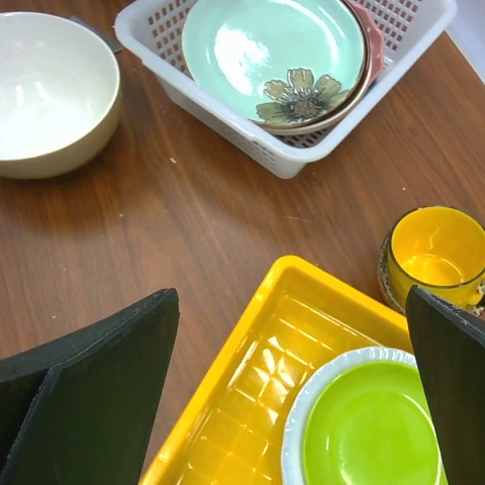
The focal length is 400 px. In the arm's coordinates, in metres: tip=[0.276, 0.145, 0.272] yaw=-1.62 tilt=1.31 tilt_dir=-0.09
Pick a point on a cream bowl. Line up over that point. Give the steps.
Cream bowl: at (42, 76)
Where the gripper would land: (252, 378)
Error right in the picture ≈ -0.245 m
Error up in the picture ≈ 0.304 m
Picture right, in the arm's axes = (cos(yaw), sin(yaw)) = (cos(-1.62), sin(-1.62)) = (-0.049, -0.999)
Picture up, in the arm's axes = (-sin(yaw), cos(yaw)) = (0.999, -0.049)
Move = error right × picture right + error up × picture up = -0.245 × (-0.049, -0.999) + 0.304 × (0.999, -0.049) = (0.316, 0.230) m
Goal = tip + move = (0.276, 0.145) + (0.316, 0.230) = (0.592, 0.375) m
Distance to move = √(0.316² + 0.230²) = 0.391 m
Lined up before the move (within 0.02 m)? 0.391 ≥ 0.02, so no
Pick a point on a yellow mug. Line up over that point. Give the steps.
Yellow mug: at (441, 252)
Where the gripper would land: (252, 378)
Error right in the picture ≈ 0.177 m
Error up in the picture ≈ 0.116 m
Picture right, in the arm's axes = (cos(yaw), sin(yaw)) = (cos(-1.62), sin(-1.62)) = (-0.049, -0.999)
Picture up, in the arm's axes = (-sin(yaw), cos(yaw)) = (0.999, -0.049)
Move = error right × picture right + error up × picture up = 0.177 × (-0.049, -0.999) + 0.116 × (0.999, -0.049) = (0.107, -0.183) m
Goal = tip + move = (0.276, 0.145) + (0.107, -0.183) = (0.383, -0.038) m
Distance to move = √(0.107² + (-0.183)²) = 0.212 m
Lined up before the move (within 0.02 m)? 0.212 ≥ 0.02, so no
